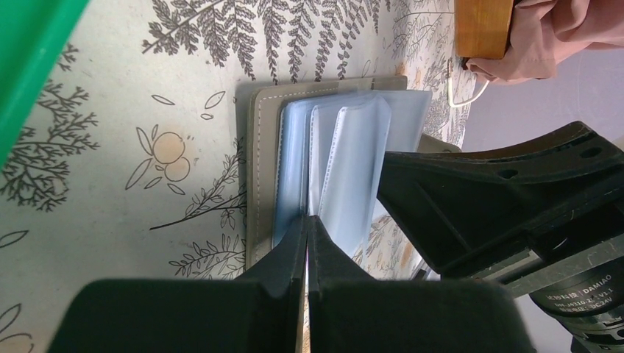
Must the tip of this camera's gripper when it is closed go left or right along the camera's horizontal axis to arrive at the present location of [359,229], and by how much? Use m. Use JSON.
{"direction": "right", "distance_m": 0.028}

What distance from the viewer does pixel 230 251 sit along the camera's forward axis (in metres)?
0.13

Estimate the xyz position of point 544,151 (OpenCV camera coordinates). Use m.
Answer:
(0.117, -0.014, 0.159)

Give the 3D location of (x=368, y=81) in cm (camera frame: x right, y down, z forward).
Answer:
(3.2, -5.8, 18.6)

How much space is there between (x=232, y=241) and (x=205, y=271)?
0.01 m

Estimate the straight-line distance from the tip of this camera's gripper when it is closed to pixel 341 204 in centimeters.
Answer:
2.0

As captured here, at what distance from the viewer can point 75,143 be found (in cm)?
7.4

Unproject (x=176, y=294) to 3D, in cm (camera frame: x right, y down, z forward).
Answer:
(-1.4, 1.2, 3.2)

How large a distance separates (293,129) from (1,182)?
0.275 feet

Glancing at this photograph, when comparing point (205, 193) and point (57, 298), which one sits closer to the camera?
point (57, 298)

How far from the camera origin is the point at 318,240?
0.351 feet

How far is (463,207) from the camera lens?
0.17m

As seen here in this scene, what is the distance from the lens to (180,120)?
9.5 cm

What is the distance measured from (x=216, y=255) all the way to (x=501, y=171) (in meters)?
0.14

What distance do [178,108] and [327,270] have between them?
2.48 inches

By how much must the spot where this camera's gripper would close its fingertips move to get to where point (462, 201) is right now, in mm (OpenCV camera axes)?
(82, -7, 20)

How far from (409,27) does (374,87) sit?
64 millimetres

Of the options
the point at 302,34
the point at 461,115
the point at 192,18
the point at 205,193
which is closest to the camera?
the point at 192,18

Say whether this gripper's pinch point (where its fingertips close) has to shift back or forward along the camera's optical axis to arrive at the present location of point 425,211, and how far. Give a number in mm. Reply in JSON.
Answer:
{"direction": "forward", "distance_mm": 30}

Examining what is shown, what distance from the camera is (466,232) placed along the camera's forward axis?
17.1 cm

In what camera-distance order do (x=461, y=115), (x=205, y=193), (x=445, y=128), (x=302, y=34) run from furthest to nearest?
(x=461, y=115) → (x=445, y=128) → (x=302, y=34) → (x=205, y=193)

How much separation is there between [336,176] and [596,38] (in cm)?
33.3

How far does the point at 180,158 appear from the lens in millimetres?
98

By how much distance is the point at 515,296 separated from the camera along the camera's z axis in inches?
6.23

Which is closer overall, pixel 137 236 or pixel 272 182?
pixel 137 236

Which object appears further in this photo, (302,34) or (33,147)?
(302,34)

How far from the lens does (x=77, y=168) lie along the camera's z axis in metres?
0.07
